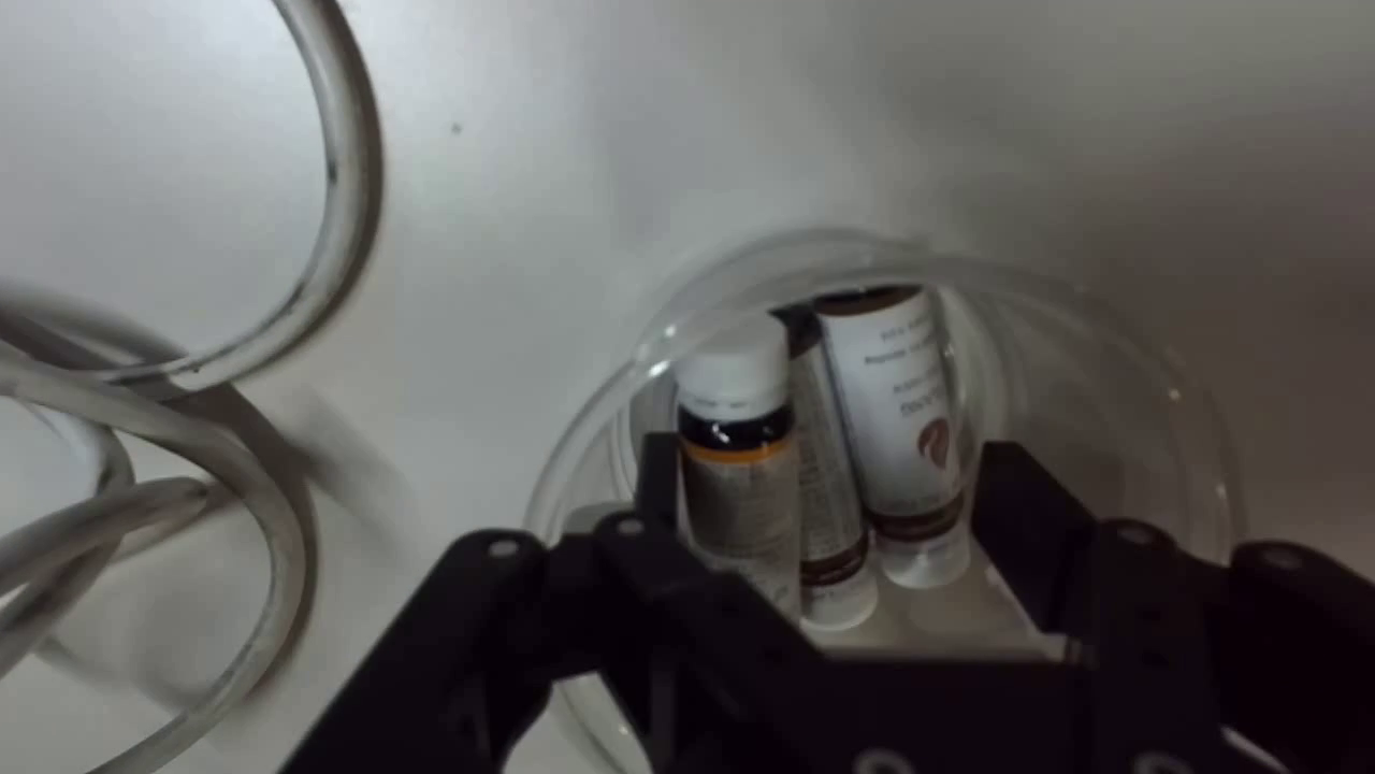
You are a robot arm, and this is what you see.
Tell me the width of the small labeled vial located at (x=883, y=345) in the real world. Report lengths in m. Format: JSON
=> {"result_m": 0.022}
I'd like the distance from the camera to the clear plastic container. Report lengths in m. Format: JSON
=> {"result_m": 0.192}
